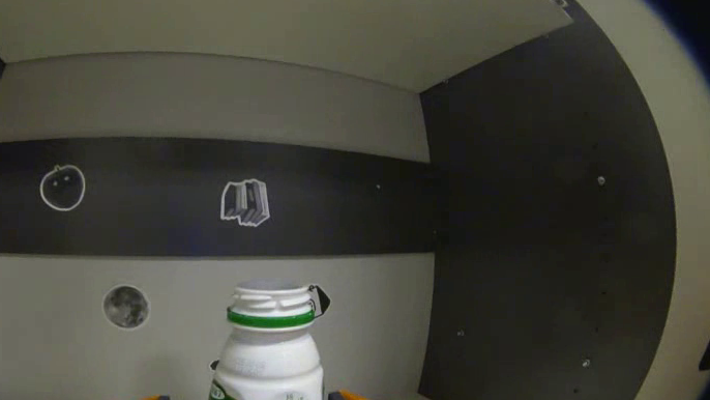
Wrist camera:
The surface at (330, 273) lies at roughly 12 inches from the camera.
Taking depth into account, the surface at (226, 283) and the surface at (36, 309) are 7 inches apart.
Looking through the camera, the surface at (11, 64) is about 7 inches away.
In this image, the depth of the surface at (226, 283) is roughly 10 inches.
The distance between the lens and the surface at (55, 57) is 8 inches.
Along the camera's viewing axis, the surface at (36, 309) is 6 inches out.
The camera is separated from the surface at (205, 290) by 9 inches.
